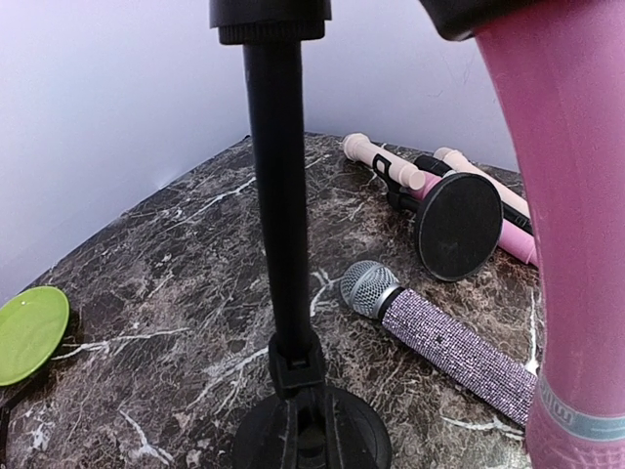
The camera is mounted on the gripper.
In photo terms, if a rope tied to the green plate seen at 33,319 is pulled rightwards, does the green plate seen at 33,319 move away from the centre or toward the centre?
toward the centre
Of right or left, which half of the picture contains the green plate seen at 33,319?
left
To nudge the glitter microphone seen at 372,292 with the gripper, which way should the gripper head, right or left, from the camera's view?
right
